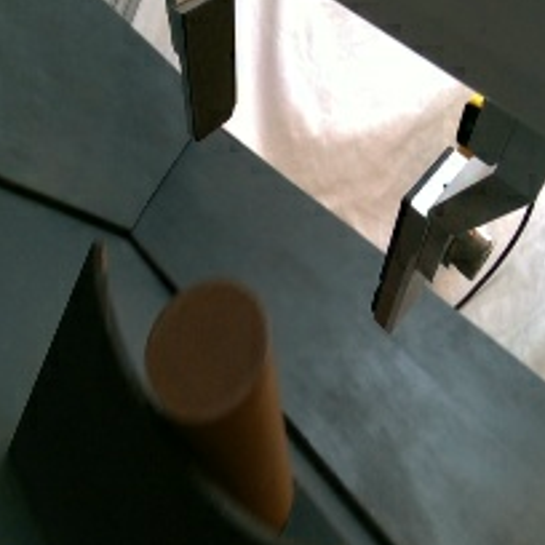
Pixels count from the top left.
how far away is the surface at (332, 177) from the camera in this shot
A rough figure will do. The distance from the camera to the surface at (332, 177) is 626 millimetres.
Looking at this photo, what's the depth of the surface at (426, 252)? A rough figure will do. The surface at (426, 252) has a depth from the camera of 113 millimetres.
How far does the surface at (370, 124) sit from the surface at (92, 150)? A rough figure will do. The distance separating the surface at (92, 150) and the surface at (370, 124) is roughly 378 millimetres.
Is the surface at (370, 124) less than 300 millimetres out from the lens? No
